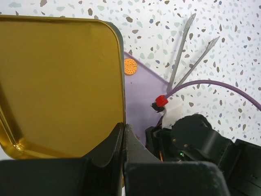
[INFO] the gold lid at (61, 81)-pixel (234, 160) closer to camera: The gold lid at (61, 81)
[INFO] pixel (192, 10)-pixel (64, 11) closer to camera: Pixel (64, 11)
[INFO] pixel (115, 76)-pixel (231, 184) closer to camera: Pixel (115, 76)
[INFO] pixel (239, 188)-pixel (98, 113) closer to camera: Pixel (98, 113)
[INFO] Euclidean distance the gold lid at (61, 81) to pixel (98, 113): 52 mm
[INFO] pixel (231, 184) to pixel (64, 11) straight line: 511 mm
[INFO] d(pixel (234, 160), pixel (239, 188)): 38 mm
